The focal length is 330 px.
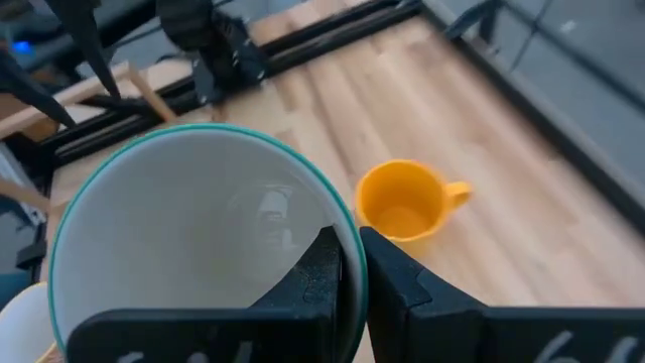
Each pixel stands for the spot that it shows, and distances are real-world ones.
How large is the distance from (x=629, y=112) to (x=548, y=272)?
0.879 ft

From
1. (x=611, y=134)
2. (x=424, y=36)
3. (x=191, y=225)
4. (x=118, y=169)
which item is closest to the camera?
(x=118, y=169)

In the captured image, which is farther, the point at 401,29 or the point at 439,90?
the point at 401,29

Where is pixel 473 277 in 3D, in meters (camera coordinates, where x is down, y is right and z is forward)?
(0.103, 0.169, 0.358)

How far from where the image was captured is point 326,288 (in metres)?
0.065

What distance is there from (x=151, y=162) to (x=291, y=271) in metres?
0.058

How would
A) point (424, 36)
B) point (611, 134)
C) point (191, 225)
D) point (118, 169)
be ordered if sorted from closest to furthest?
point (118, 169) < point (191, 225) < point (611, 134) < point (424, 36)

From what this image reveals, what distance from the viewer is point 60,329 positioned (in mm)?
91

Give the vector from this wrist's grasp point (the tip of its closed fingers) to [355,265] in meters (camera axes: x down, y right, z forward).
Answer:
(0.003, -0.001, -0.025)

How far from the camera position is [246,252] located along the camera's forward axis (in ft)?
0.425

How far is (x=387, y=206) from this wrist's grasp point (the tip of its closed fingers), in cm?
30.3

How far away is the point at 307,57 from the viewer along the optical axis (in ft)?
1.959

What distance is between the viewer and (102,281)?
101 mm

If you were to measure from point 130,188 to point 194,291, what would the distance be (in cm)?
4.6

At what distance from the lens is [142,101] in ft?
1.779

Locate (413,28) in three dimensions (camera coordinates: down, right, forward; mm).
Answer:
(-280, 170, 586)

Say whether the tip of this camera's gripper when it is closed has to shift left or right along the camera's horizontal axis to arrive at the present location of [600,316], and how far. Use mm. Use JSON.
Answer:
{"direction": "right", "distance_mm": 19}

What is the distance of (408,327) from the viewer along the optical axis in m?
0.061

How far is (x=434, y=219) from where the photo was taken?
1.157ft

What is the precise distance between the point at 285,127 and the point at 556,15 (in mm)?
504

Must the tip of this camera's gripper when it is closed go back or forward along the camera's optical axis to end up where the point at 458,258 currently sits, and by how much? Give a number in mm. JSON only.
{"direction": "forward", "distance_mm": 263}

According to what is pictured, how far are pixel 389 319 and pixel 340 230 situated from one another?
0.081ft

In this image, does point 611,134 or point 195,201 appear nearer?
point 195,201

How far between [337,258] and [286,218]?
0.150ft

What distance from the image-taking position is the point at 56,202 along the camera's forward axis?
533mm

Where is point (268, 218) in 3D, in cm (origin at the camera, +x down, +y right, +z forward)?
(1.3, -1.9, 12.5)
